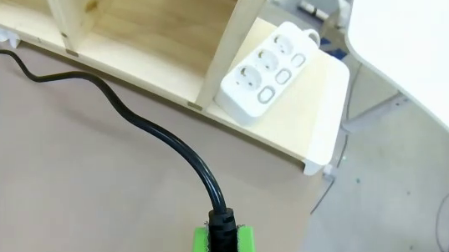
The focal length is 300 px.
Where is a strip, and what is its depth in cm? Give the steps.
Pixel: (271, 78)
Opposite edges: (250, 52), (287, 87)
Span in the image = sqrt((287 - 250)^2 + (87 - 52)^2) = 51 px
True span: about 7.1 cm
Distance from the camera = focal length * true span / span in the image = 300 * 7.1 / 51 = 41.8 cm
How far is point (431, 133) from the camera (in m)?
1.777
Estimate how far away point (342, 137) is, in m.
1.580
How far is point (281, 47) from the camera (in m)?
0.414
